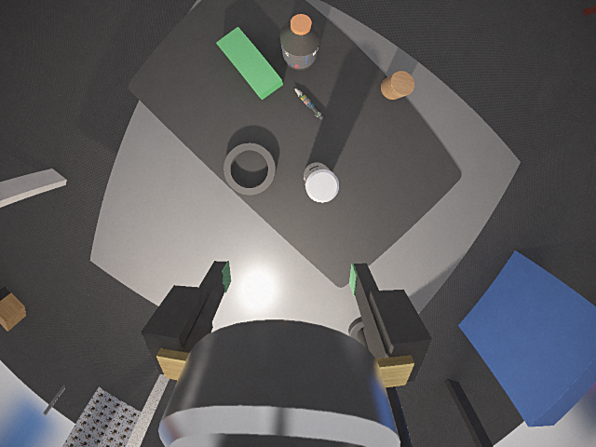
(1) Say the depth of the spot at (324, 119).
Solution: About 514 millimetres.
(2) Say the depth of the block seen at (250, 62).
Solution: About 435 millimetres.
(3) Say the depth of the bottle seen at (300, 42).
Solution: About 348 millimetres.
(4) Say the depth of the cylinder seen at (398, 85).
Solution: About 430 millimetres.
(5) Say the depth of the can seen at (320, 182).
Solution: About 419 millimetres.
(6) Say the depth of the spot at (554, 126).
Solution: About 1052 millimetres.
